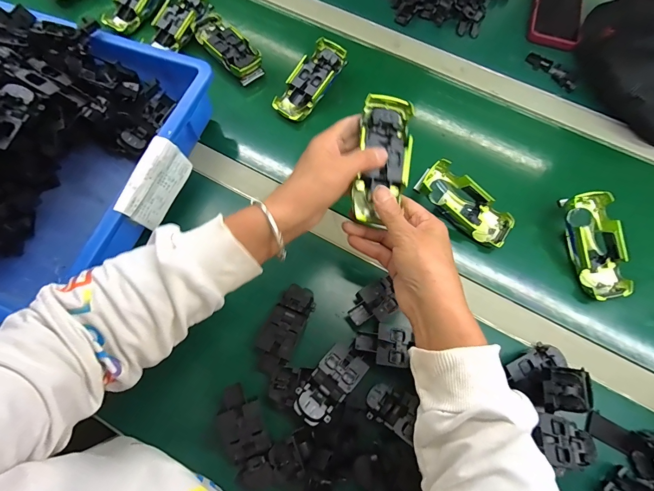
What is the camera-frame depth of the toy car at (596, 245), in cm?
41.9
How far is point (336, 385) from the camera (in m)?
0.336
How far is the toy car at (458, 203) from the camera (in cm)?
43.3
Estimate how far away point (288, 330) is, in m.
0.365
